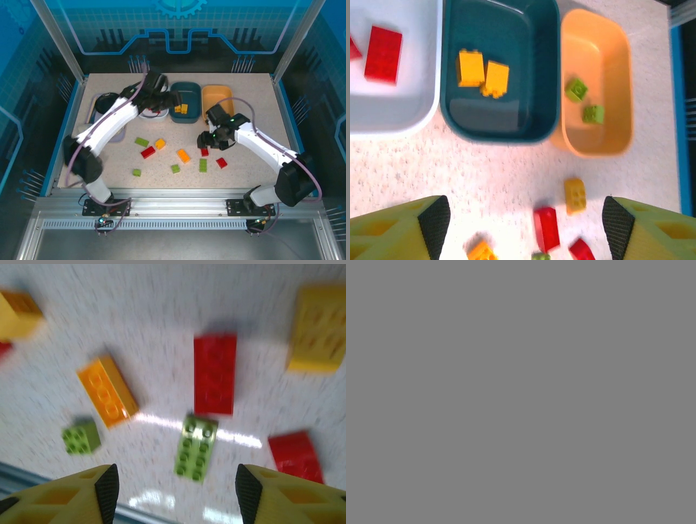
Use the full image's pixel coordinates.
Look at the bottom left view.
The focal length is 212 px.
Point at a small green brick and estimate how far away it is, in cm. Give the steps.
Position in the image: (81, 436)
Opposite edges: (65, 444), (98, 435)
Size in pixels = sqrt((98 - 65)**2 + (444 - 435)**2) = 34 px
Physical size ~ 3.6 cm
Depth = focal length * physical size / size in pixels = 212 * 3.6 / 34 = 22.4 cm
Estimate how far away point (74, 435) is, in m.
0.23
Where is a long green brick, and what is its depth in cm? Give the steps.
Position in the image: (196, 447)
Opposite edges: (179, 444), (211, 452)
Size in pixels = sqrt((211 - 179)**2 + (452 - 444)**2) = 33 px
Physical size ~ 3.2 cm
Depth = focal length * physical size / size in pixels = 212 * 3.2 / 33 = 20.6 cm
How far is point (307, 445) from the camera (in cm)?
16.6
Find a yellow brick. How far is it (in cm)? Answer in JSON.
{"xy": [318, 329], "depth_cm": 14.0}
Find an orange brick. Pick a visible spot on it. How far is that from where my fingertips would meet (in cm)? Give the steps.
Where the fingertips would meet: pixel (177, 475), depth ~ 9.3 cm
Orange brick: pixel (107, 390), depth ~ 19.8 cm
Ahead = object depth - fingertip depth = 19.8 - 9.3 = 10.5 cm
Right of the fingertips ~ -6.4 cm
Down from the fingertips ~ -4.0 cm
Straight-line distance = sqrt(ahead**2 + right**2 + down**2) = sqrt(10.5**2 + (-6.4)**2 + (-4.0)**2) = 12.9 cm
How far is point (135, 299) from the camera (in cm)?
19.0
